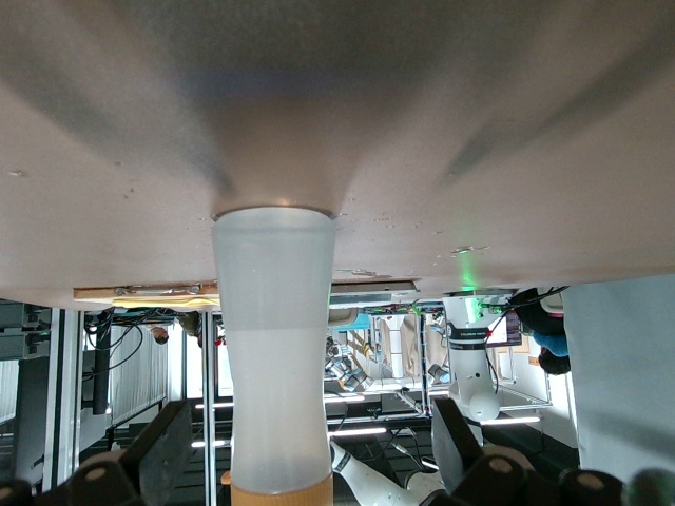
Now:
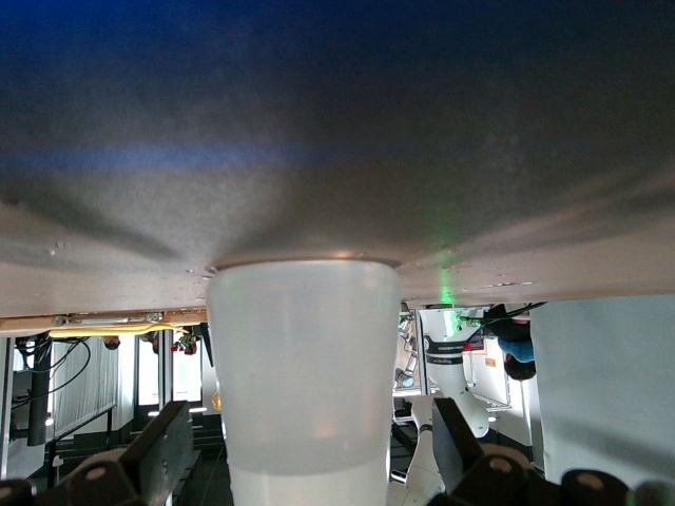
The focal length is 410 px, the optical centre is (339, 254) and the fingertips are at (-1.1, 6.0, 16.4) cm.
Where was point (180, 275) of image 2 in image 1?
[197, 225]
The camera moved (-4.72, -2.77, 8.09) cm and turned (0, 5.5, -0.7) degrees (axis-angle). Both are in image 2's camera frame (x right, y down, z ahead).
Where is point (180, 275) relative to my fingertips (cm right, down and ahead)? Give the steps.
In image 1: (197, 225)
Lens distortion: small
Corrected for the turn = (197, 225) rotated by (0, -5.5, 0.7) degrees = (152, 222)
Shift in y = 222 - 275 = -53 px
Pixels from centre = 222 - 254 = -32 px
Depth = (focal length * move down - pixels from centre * move ahead) / shift = (410 * (-2.77) - (-32) * 8.09) / (-53) = (-1135.7 - (-258.88)) / (-53) = -876.82 / (-53) = 16.5 cm
Right of the camera = (x - centre x) * depth / focal length = (180 - 339) * 16.5 / 410 = -6.4 cm
Down from the camera = (y - centre y) * depth / focal length = (275 - 254) * 16.5 / 410 = 0.8 cm
From the fingertips = (right, down, depth) - fingertips = (-6.4, 0.8, 16.5) - (-1.1, 6.0, 16.4) = (-5.3, -5.2, 0.1) cm
Is that point where the fingertips would close? no
